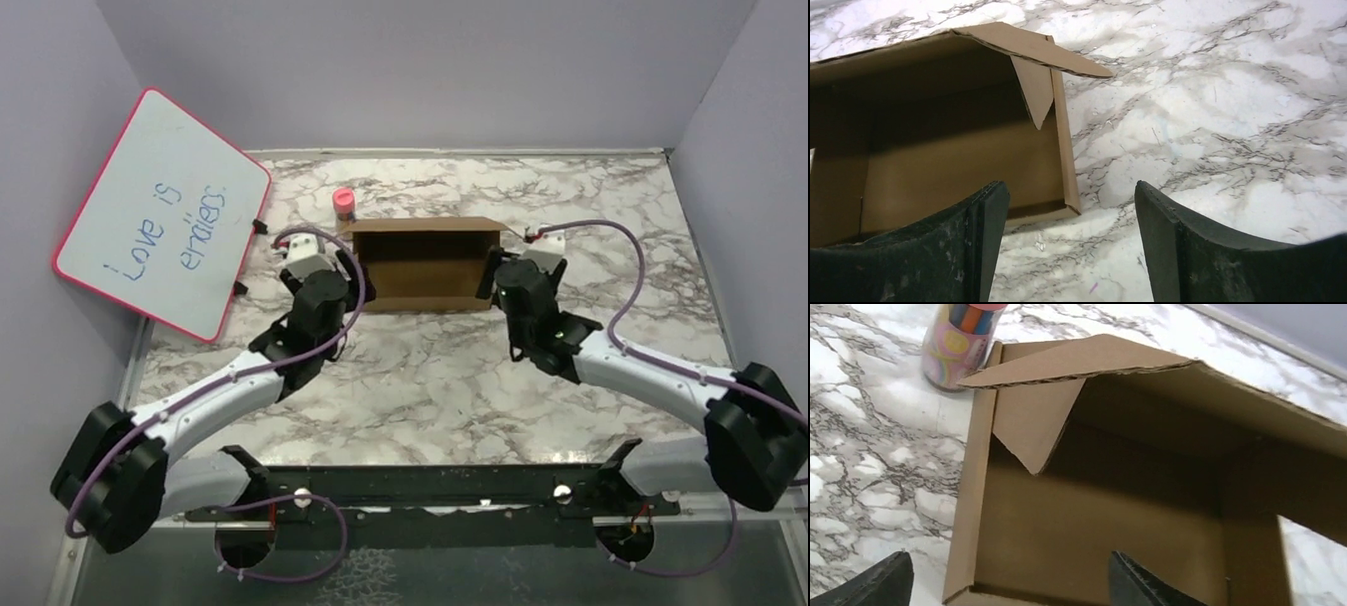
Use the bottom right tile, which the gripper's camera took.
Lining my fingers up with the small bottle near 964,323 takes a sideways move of 34 millimetres to the left.
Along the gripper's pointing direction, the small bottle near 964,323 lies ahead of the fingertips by 193 millimetres.
